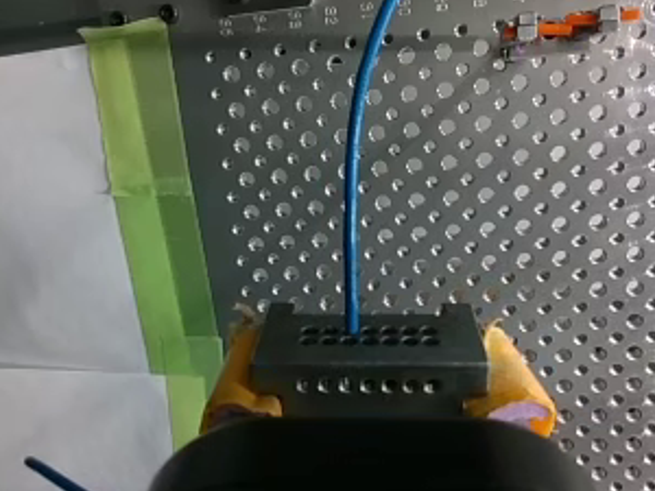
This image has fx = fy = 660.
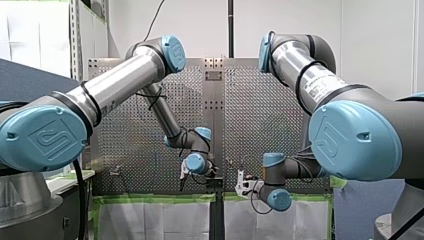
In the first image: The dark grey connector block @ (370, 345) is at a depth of 118 mm.
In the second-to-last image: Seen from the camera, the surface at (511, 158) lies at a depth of 364 mm.
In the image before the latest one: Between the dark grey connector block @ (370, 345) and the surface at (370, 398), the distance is 9 mm.
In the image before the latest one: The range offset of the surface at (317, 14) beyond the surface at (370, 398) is 249 mm.
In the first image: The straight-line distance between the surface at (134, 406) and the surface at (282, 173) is 193 mm.
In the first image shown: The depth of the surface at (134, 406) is 449 mm.
